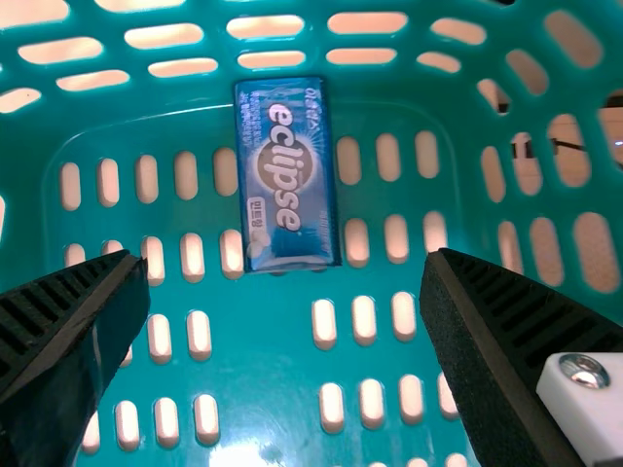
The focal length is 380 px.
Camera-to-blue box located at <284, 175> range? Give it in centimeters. 15.0
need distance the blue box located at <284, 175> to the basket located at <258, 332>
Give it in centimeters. 7.3
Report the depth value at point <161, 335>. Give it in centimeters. 17.1
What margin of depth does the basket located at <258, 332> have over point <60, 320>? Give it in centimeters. 9.0
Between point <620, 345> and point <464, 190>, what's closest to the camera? point <620, 345>
